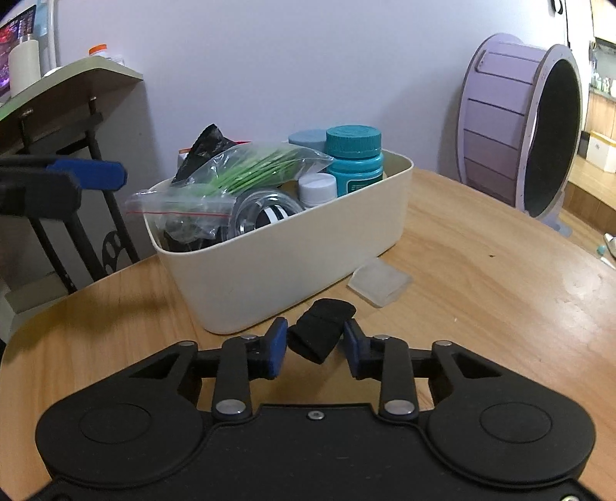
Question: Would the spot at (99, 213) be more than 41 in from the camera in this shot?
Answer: no

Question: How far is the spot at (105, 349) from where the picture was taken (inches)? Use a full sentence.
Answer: Along the camera's viewing axis, the spot at (105, 349) is 6.4 in out.

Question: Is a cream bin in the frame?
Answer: yes

